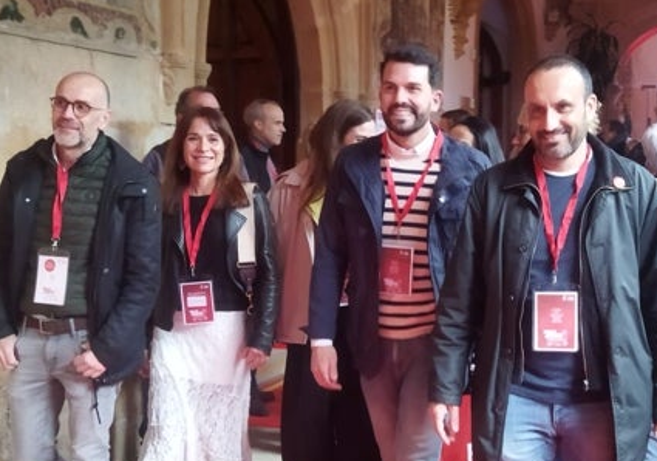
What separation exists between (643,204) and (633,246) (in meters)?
0.11

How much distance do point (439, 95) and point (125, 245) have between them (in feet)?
3.35

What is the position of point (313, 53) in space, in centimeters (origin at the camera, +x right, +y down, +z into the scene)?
(-10, -120, 718)

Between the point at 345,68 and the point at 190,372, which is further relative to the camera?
the point at 345,68

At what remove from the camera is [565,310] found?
2.40 metres

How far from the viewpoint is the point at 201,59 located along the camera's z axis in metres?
5.35

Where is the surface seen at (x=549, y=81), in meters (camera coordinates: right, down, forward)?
(0.51, -0.34, 2.38)

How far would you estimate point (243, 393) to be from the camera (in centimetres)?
339

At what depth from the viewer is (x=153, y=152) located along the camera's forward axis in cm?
419

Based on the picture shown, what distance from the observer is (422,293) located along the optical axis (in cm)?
277

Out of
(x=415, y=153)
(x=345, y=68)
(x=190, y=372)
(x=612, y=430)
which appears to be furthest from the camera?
(x=345, y=68)

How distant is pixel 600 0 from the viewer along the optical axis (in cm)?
1557

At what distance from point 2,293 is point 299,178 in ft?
3.48

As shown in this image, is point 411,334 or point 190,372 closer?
point 411,334

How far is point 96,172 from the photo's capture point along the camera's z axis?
314cm

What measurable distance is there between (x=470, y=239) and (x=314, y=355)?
2.02ft

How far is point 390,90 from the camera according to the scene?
2.73 meters

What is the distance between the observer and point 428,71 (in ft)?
9.00

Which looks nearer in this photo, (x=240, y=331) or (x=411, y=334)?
(x=411, y=334)

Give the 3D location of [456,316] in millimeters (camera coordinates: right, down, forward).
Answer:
(311, 208, 2494)

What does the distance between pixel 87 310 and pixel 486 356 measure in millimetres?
1279

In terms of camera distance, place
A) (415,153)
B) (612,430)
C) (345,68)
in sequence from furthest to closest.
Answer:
(345,68) → (415,153) → (612,430)

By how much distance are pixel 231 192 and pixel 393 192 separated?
73 cm
